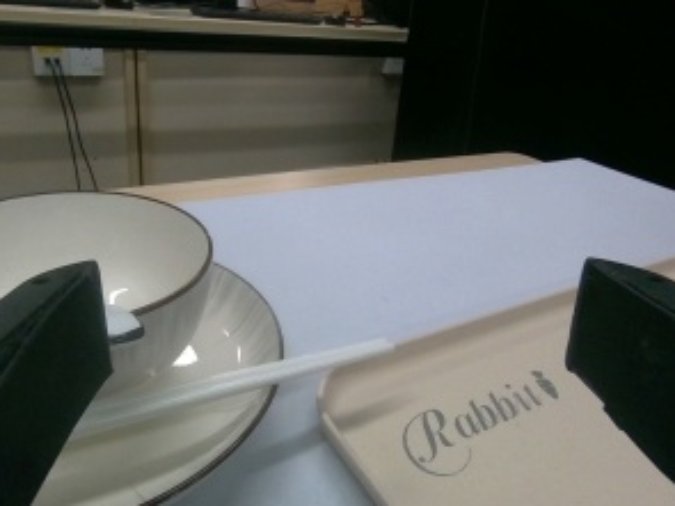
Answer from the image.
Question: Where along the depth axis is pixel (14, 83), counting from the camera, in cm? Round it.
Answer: 115

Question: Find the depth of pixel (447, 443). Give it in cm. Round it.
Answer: 22

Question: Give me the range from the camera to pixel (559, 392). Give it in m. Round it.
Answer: 0.26

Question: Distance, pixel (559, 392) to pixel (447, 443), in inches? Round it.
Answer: 3

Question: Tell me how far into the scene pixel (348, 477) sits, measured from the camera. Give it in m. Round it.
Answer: 0.20

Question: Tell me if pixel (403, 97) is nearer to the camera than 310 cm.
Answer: Yes

